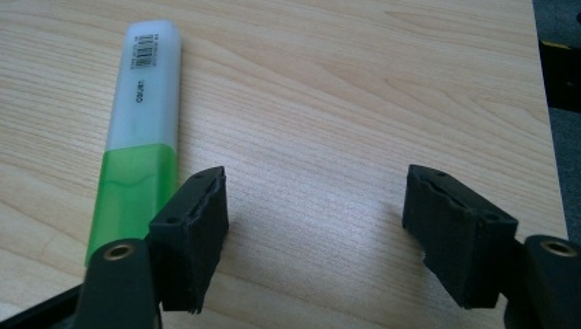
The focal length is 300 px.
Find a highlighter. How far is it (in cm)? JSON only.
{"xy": [140, 137], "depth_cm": 10.7}
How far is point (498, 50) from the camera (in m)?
0.154
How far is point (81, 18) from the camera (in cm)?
16.9
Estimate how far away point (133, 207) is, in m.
0.094
